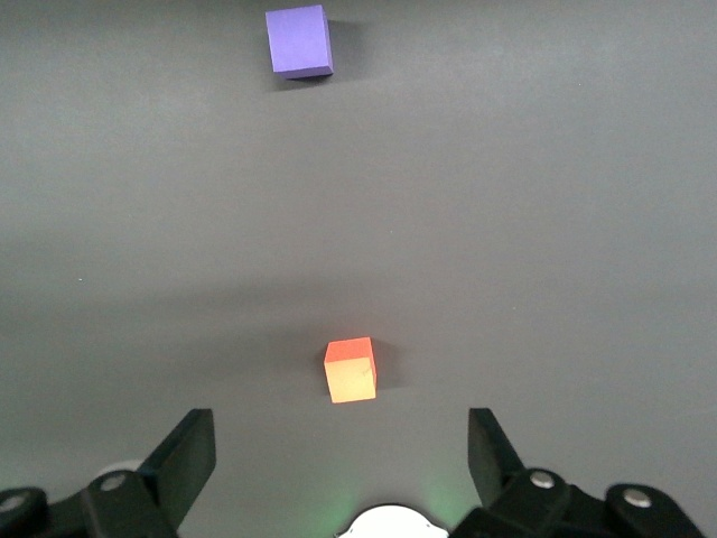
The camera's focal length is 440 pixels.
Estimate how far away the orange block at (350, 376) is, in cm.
58.0
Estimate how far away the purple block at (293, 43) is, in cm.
47.0
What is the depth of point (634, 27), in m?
0.49
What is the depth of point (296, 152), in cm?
54.7
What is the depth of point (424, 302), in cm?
59.9
